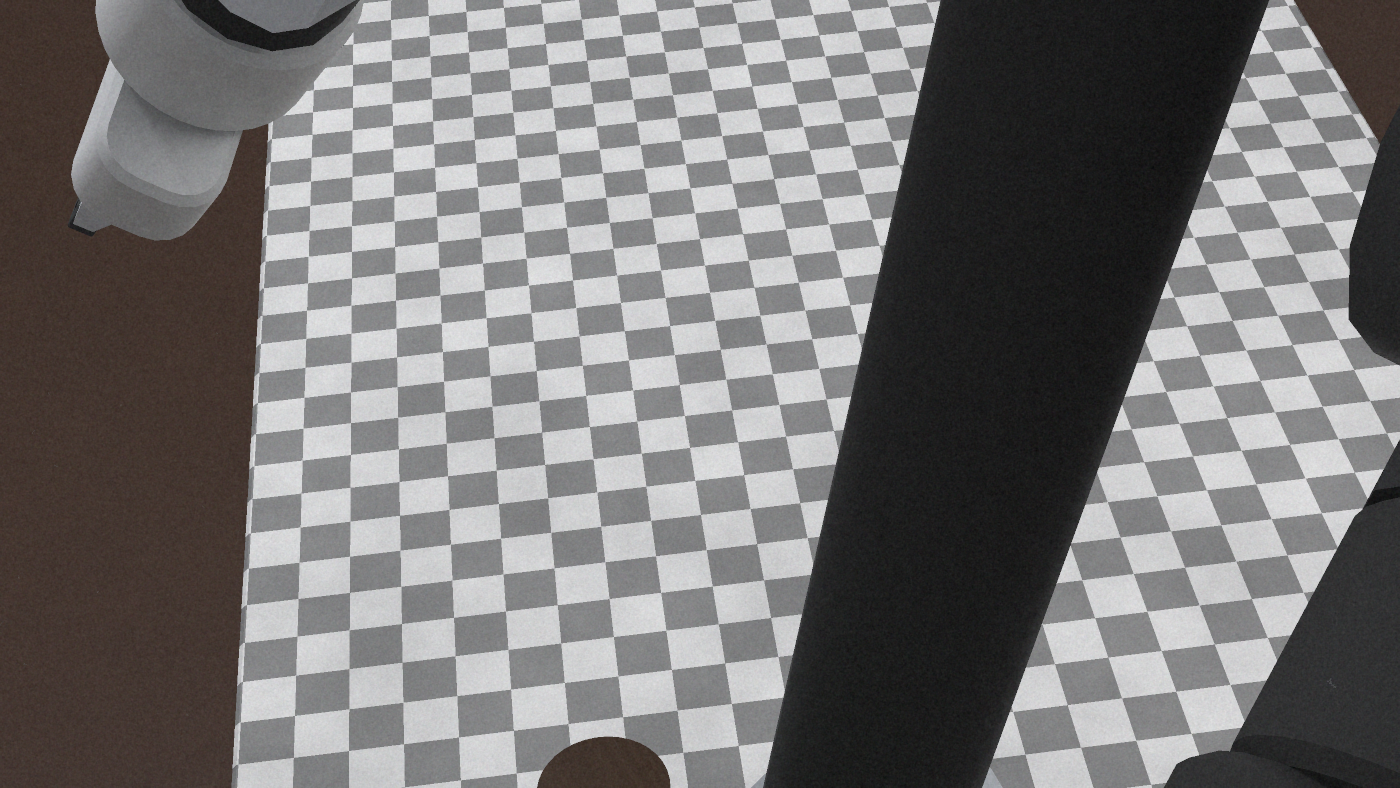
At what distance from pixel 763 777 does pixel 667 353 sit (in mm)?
396

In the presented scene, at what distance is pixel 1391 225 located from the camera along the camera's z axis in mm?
362

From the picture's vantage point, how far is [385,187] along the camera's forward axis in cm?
119.8

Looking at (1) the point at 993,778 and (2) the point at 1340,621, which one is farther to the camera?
(1) the point at 993,778

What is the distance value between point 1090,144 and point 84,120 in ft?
7.457

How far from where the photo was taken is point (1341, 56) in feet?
8.238

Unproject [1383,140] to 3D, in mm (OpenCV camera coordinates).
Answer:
(109, -40, 358)

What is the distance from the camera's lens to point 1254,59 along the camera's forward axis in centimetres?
124.4

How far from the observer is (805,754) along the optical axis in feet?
2.037

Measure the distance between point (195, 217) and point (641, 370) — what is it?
39.8cm

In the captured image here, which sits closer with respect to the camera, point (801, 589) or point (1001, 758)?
point (1001, 758)

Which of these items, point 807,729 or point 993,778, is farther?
point 993,778

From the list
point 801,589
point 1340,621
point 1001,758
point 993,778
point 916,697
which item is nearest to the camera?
point 1340,621

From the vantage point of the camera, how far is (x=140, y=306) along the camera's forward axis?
2.290 metres

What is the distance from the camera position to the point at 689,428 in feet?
3.416

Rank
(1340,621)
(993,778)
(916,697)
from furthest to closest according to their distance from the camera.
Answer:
(993,778)
(916,697)
(1340,621)

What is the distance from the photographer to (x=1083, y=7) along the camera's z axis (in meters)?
0.410

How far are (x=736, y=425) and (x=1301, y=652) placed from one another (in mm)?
711

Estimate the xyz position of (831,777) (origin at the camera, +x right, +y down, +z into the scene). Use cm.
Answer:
(3.6, 10.5, 61.6)

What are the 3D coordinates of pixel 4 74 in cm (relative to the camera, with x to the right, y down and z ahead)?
(-81.4, -37.4, 263.6)

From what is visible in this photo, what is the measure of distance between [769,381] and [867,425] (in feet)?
1.766

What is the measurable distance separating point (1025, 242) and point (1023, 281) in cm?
1.1

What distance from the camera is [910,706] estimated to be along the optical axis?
579mm
